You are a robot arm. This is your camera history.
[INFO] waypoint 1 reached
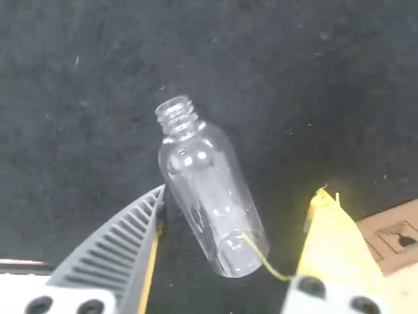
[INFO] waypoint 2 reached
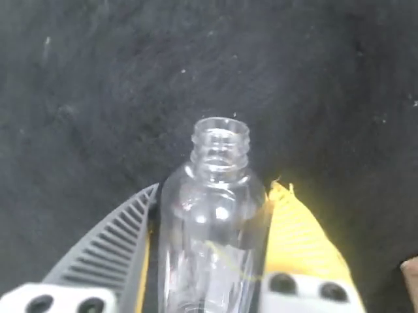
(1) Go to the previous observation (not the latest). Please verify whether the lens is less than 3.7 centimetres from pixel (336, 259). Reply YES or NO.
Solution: NO
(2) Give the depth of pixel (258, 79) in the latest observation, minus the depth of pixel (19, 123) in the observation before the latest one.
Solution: -5.8 centimetres
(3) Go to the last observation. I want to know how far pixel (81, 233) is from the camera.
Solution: Around 14.3 centimetres
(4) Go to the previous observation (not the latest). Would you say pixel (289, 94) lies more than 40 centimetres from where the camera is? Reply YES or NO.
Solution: NO
